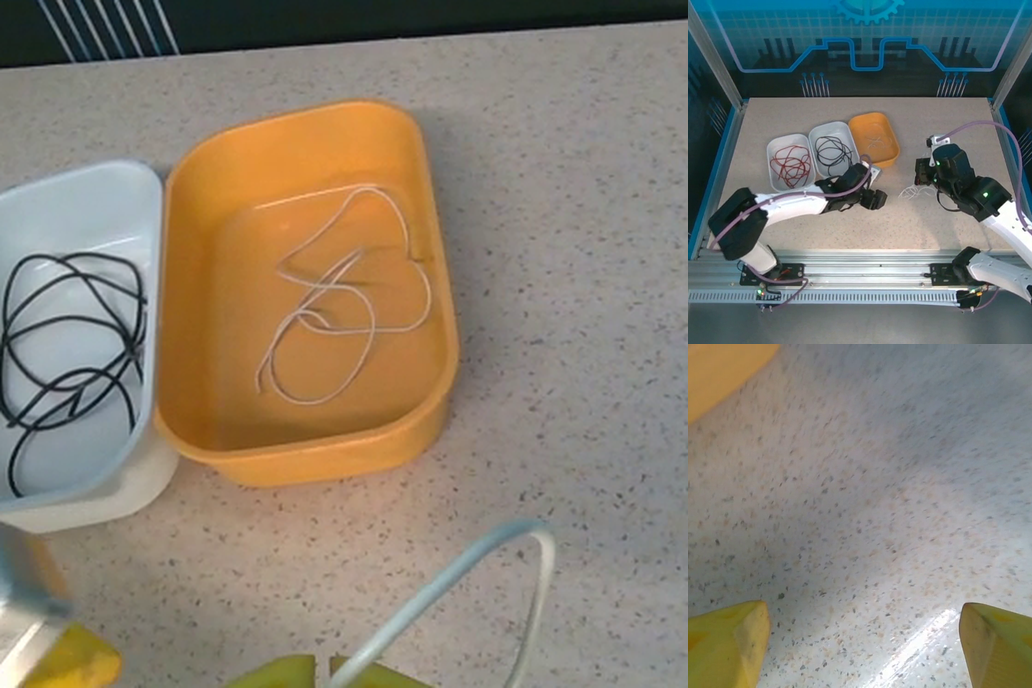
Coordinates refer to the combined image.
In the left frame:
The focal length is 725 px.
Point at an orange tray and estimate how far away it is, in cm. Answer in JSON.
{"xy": [294, 465], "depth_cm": 36.7}
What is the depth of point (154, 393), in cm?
37.6
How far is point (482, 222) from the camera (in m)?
0.47
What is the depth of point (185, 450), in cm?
36.1
